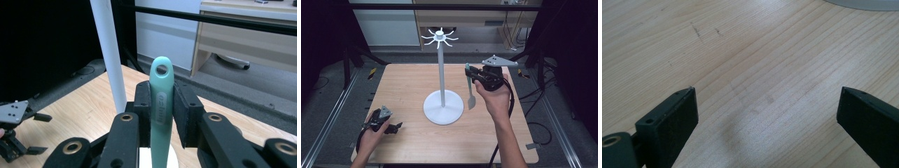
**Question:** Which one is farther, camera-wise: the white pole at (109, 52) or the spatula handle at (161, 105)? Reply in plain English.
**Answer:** the white pole

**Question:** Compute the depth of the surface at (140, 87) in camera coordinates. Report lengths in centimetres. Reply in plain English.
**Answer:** Estimated at 9.6 centimeters.

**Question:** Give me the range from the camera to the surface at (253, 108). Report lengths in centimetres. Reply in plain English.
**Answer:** Depth: 129.8 centimeters.

